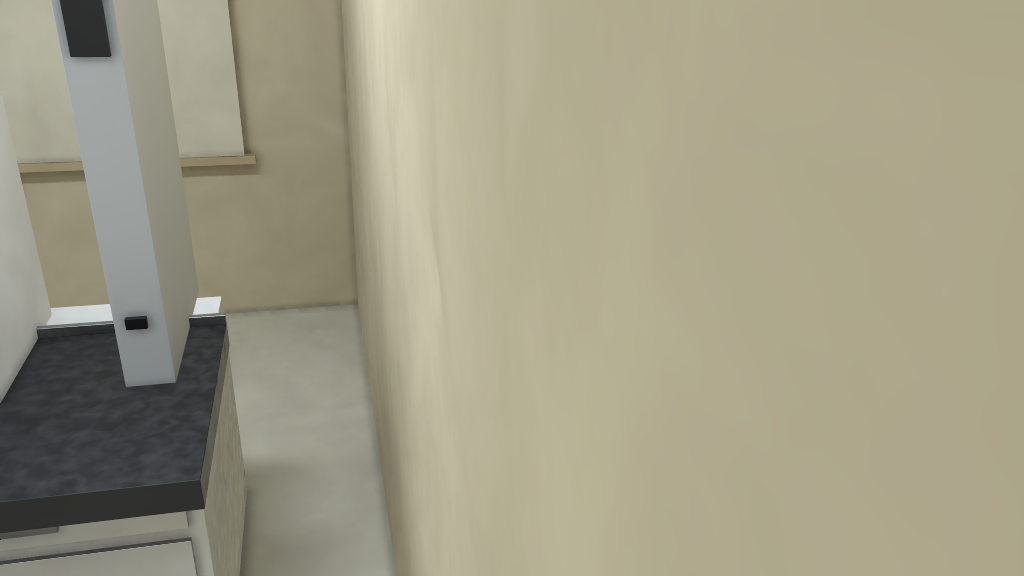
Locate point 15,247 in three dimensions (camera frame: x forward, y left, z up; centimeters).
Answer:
(222.5, 131.0, 10.7)

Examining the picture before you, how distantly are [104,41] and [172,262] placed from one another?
640mm

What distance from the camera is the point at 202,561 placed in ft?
7.24

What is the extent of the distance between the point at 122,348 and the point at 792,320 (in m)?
2.10

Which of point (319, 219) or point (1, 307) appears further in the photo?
point (319, 219)

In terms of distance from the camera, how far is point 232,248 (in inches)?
168.69

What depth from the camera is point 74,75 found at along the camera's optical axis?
1808 mm

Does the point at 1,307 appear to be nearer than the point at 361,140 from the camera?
Yes

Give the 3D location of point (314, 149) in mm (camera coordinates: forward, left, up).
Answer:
(4166, 976, 684)

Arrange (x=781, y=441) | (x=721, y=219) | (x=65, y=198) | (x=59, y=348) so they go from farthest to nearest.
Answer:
(x=65, y=198)
(x=59, y=348)
(x=721, y=219)
(x=781, y=441)

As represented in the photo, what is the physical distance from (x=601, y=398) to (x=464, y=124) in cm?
47.5

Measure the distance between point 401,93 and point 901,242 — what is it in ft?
4.49

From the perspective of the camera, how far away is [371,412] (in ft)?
11.90

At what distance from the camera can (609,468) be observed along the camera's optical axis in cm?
49.5

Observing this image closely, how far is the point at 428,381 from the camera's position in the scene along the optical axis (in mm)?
1417

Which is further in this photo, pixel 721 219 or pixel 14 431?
pixel 14 431

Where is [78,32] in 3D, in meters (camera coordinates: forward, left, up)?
(1.763, 0.906, 0.534)

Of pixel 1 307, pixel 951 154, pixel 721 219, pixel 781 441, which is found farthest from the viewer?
pixel 1 307

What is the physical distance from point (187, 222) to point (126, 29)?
762 mm

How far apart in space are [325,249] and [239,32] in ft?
3.74

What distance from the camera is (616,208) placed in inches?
17.80

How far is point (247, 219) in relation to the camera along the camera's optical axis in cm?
423.9

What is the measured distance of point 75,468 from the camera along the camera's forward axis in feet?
6.02
